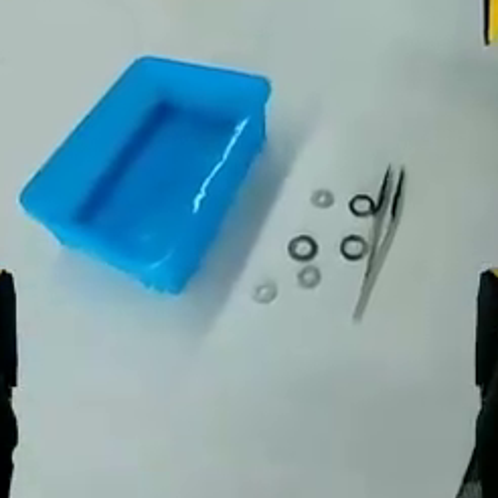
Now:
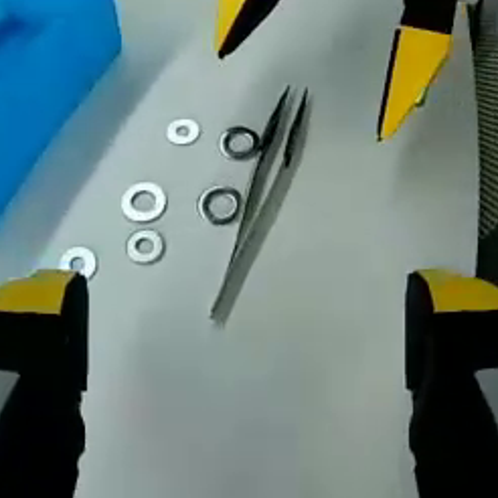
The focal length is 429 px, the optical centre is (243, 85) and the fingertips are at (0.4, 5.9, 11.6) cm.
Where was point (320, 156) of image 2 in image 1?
[416, 212]
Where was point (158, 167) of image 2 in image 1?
[308, 223]
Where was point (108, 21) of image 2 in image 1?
[260, 119]
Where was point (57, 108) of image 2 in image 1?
[232, 185]
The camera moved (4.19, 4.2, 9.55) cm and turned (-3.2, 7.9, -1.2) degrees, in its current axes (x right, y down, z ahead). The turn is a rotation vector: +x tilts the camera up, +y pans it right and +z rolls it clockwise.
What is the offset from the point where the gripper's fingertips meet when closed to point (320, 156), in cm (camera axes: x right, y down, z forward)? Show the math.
Same point in image 1: (416, 212)
Lens distortion: too large to triangulate
Depth ≈ 19.2 cm
Right of the camera ≈ 3.6 cm
Down from the camera ≈ 3.3 cm
From the fingertips = (right, down, depth) - fingertips = (3.6, 3.3, 19.2) - (0.4, 5.9, 11.6) = (3.2, -2.6, 7.6) cm
Would the fingertips close on that exact spot? no
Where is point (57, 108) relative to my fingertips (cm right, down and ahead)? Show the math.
Same point in image 1: (232, 185)
Lens distortion: too large to triangulate
Depth ≈ 19.7 cm
Right of the camera ≈ -9.1 cm
Down from the camera ≈ 1.1 cm
From the fingertips = (right, down, depth) - fingertips = (-9.1, 1.1, 19.7) - (0.4, 5.9, 11.6) = (-9.5, -4.8, 8.1) cm
Would the fingertips close on that exact spot? no
